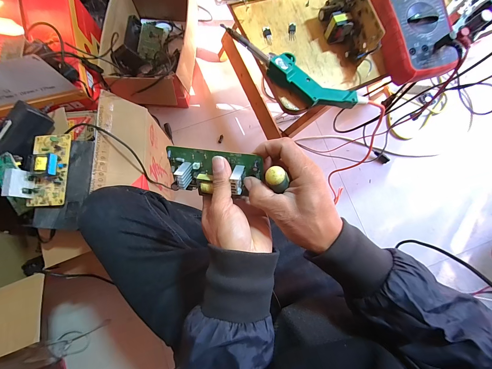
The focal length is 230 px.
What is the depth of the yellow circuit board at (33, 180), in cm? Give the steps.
Endpoints: (36, 136), (36, 207)
Actual span: about 14.4 cm
Apparent span = 207 - 136 = 71 px
Distance = focal length * actual span / apparent span = 230 * 14.4 / 71 = 46.6 cm
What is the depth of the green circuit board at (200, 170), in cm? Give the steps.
Endpoints: (171, 168), (263, 178)
Actual span: about 11.8 cm
Apparent span = sqrt((263 - 171)^2 + (178 - 168)^2) = 93 px
Distance = focal length * actual span / apparent span = 230 * 11.8 / 93 = 29.2 cm
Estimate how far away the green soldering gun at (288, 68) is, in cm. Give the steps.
Endpoints: (220, 24), (359, 104)
Actual span: about 22.6 cm
Apparent span = sqrt((359 - 220)^2 + (104 - 24)^2) = 160 px
Distance = focal length * actual span / apparent span = 230 * 22.6 / 160 = 32.5 cm
